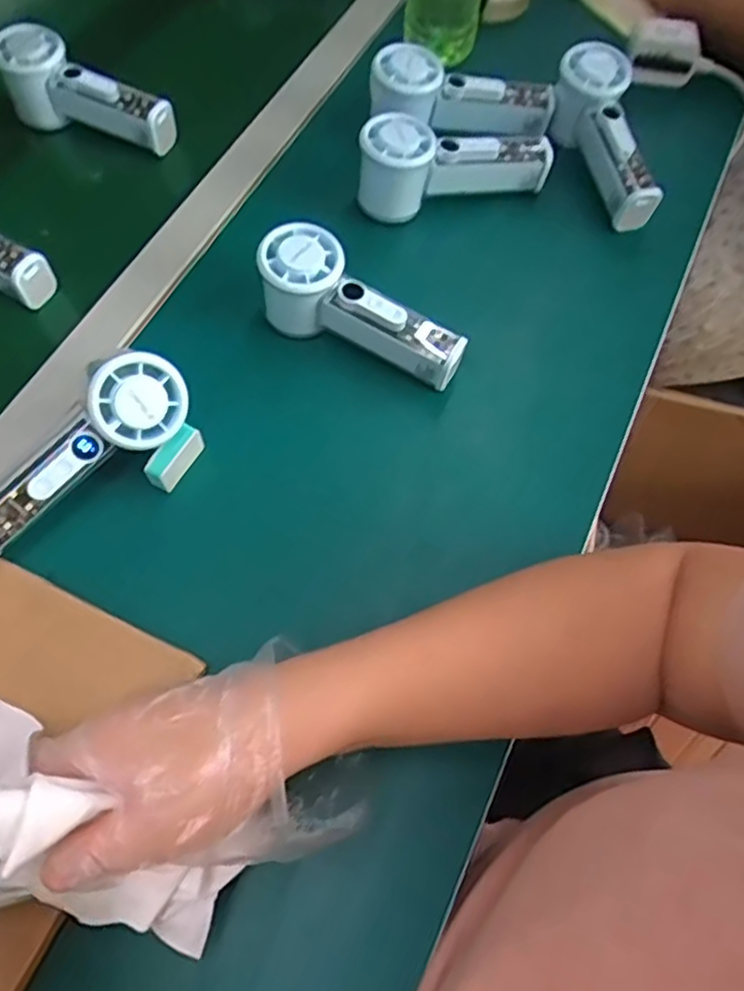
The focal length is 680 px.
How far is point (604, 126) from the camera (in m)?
0.528
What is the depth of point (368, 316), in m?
0.450
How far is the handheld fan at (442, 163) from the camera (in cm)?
53.5
